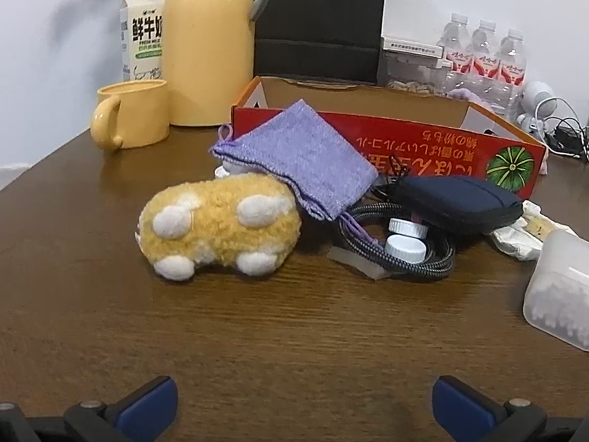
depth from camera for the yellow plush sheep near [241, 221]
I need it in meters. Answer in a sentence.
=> The depth of the yellow plush sheep near [241, 221] is 0.220m.
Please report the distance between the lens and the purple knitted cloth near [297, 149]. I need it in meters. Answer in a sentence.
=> The distance between the lens and the purple knitted cloth near [297, 149] is 0.299m.
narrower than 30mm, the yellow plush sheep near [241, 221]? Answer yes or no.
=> no
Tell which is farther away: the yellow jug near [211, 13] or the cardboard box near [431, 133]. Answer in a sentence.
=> As for the yellow jug near [211, 13] and the cardboard box near [431, 133], the farther away is the yellow jug.
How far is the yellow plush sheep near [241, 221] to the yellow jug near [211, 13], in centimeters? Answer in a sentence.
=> distance from the yellow plush sheep near [241, 221] to the yellow jug near [211, 13] is roughly 39.9cm
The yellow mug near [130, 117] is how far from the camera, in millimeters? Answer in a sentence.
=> The depth of the yellow mug near [130, 117] is 429mm.
